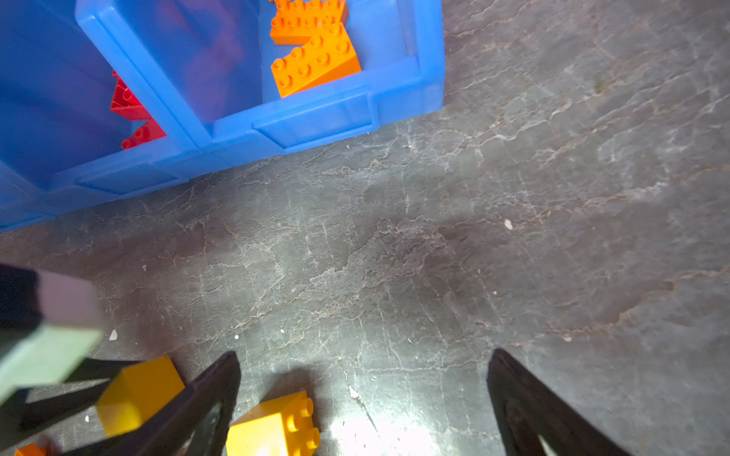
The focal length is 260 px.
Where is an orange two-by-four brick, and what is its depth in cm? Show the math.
Pixel: (320, 62)
Edge pixels: (273, 74), (352, 46)
Apparent span = √((352 - 273)² + (74 - 46)²) = 84 px
Physical span ≈ 6.3 cm
Distance = focal length · physical span / apparent span = 260 · 6.3 / 84 = 19.5 cm
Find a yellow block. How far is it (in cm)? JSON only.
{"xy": [148, 383], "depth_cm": 17.6}
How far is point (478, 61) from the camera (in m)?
0.18
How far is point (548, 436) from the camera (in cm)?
6.5
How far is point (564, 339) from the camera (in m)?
0.14
